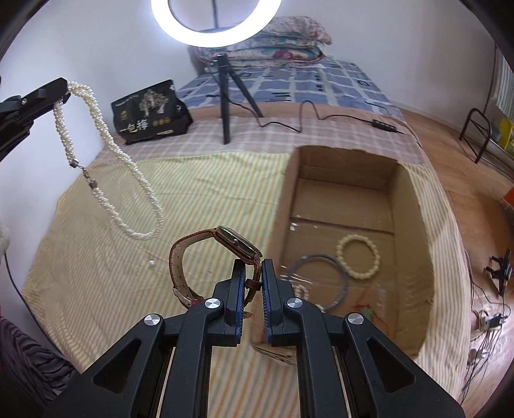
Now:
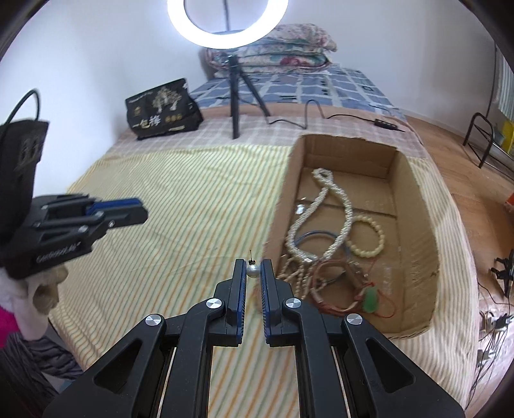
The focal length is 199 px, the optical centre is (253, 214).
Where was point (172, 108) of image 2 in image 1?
[160, 111]
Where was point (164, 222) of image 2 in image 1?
[156, 242]
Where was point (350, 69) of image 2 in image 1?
[345, 62]
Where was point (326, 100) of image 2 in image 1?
[321, 97]
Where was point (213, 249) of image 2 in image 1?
[207, 272]
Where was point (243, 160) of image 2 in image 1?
[235, 171]
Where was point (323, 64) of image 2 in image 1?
[316, 57]
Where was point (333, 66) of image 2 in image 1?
[328, 59]
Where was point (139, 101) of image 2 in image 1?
[125, 104]
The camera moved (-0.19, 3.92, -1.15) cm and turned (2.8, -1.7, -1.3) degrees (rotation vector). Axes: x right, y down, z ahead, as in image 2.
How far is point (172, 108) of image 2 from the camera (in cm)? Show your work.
Same point in image 1: (160, 111)
Lens distortion: too large to triangulate
Depth ≈ 45.0 cm
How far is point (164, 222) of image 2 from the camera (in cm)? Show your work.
Same point in image 1: (156, 242)
Lens distortion: too large to triangulate
Depth ≈ 28.6 cm
